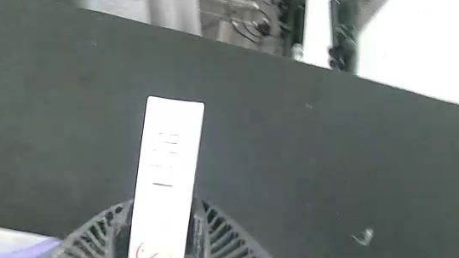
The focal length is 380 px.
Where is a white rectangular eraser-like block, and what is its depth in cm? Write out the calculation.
Location: (170, 151)
Edge pixels: (134, 203), (190, 209)
Size in pixels = sqrt((190 - 134)**2 + (209 - 203)**2) = 56 px
Actual size ~ 1.7 cm
Depth = focal length * actual size / size in pixels = 380 * 1.7 / 56 = 11.5 cm
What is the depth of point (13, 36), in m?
0.379
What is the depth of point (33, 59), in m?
0.374
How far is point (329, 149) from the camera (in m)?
0.377
